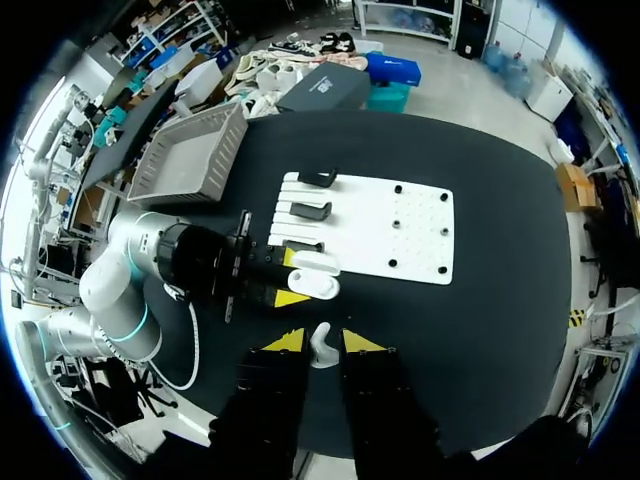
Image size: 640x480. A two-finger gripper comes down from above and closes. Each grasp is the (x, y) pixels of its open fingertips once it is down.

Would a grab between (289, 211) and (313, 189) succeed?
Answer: No

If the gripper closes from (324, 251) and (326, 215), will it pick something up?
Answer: No

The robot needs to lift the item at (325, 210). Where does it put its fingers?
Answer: [[311, 227], [315, 203]]

